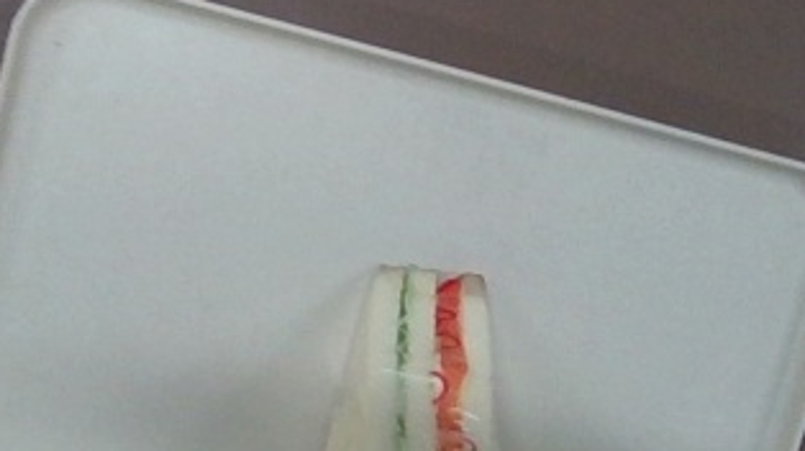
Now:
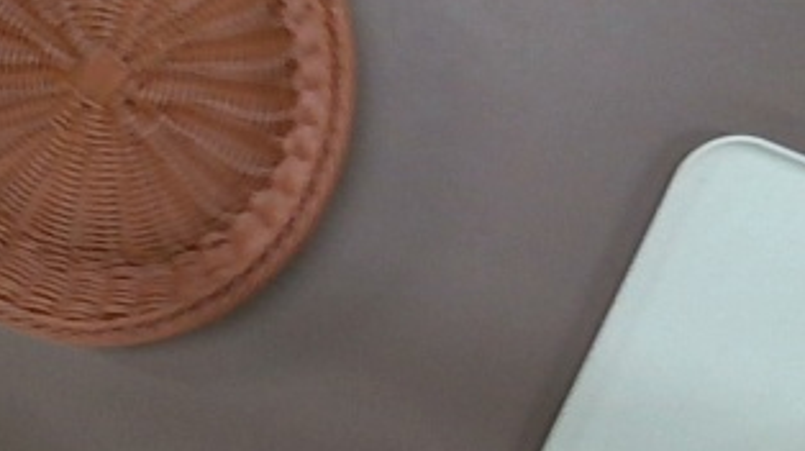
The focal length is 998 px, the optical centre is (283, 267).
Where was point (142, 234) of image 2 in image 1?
out of view
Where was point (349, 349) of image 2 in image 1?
out of view
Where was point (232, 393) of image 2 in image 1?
out of view
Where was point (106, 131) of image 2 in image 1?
out of view
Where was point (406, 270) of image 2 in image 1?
out of view
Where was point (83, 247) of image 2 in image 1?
out of view
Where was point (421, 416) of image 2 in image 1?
out of view
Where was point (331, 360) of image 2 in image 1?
out of view
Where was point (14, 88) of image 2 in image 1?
out of view
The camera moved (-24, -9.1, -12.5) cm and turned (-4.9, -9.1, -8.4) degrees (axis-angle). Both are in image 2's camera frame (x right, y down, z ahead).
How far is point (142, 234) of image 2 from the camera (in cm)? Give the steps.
In image 1: out of view, so can't triangulate
Depth by eye ≈ 58.1 cm
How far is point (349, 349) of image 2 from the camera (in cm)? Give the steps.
In image 1: out of view, so can't triangulate
Depth by eye ≈ 59.1 cm
